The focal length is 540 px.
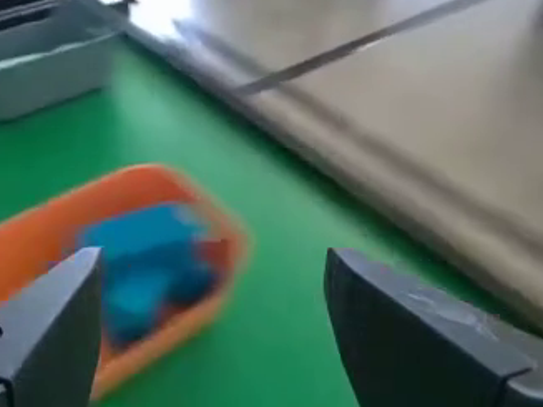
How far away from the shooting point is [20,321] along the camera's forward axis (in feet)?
0.226

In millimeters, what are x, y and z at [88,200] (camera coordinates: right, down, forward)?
(-113, -2, 321)

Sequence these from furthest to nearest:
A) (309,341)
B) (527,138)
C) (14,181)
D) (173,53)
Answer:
(527,138)
(173,53)
(14,181)
(309,341)

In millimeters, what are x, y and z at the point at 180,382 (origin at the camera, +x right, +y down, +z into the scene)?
(-52, 101, 303)

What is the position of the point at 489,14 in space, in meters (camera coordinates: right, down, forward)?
(1.034, -0.919, 2.785)

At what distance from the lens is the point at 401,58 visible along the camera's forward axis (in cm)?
236.9

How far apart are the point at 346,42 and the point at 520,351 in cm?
248.0

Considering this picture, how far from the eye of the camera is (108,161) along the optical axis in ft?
1.396

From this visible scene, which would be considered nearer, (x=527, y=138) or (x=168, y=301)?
(x=168, y=301)

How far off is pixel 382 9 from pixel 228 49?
2.921ft

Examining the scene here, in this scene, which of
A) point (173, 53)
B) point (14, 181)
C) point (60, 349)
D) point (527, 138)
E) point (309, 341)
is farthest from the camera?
point (527, 138)

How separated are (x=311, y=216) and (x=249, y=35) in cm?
209.1

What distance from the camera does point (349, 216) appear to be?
421 millimetres

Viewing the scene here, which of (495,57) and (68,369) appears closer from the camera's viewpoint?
(68,369)

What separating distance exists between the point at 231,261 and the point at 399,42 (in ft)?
7.766

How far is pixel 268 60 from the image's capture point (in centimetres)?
223.0

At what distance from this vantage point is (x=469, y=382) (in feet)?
0.238

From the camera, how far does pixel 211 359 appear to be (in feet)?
1.039

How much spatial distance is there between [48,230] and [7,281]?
0.040 metres

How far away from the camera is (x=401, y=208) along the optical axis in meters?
0.414

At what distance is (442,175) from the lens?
1.845m

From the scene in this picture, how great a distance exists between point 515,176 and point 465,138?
21.3cm

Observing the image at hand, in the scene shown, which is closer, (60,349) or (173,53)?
(60,349)
